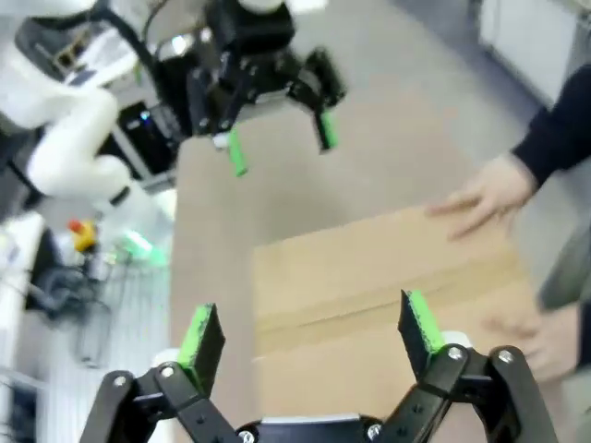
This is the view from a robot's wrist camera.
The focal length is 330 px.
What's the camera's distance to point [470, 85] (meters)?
1.974 m
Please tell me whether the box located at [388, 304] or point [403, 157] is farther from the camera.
point [403, 157]
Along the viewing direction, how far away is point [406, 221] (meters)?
0.429 m
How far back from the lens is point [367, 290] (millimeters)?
392 mm
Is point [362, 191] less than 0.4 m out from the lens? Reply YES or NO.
NO
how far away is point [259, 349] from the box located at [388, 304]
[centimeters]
15.9 cm
